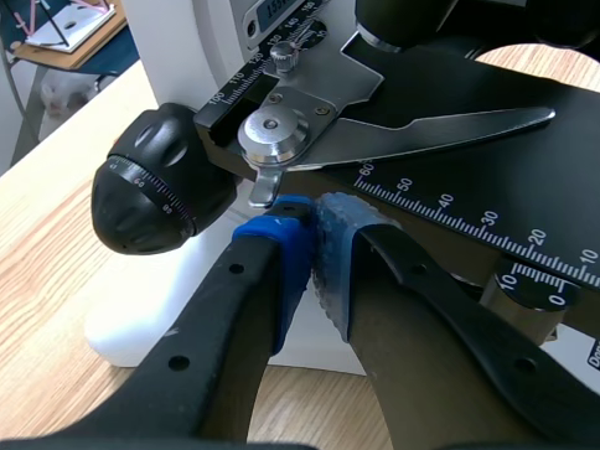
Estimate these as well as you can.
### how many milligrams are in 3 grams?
3000 milligrams

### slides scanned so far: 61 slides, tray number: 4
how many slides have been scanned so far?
61 slides have been scanned so far.

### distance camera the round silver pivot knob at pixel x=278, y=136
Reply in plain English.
Its depth is about 0.118 metres.

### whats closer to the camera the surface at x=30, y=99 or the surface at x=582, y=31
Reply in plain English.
It's the surface at x=582, y=31.

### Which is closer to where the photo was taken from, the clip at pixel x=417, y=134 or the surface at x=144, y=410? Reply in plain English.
The surface at x=144, y=410 is nearer the lens.

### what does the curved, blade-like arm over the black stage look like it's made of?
it looks like it's made of shiny metal.

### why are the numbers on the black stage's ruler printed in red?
they're not red, they're white

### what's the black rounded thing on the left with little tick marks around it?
an adjustment knob

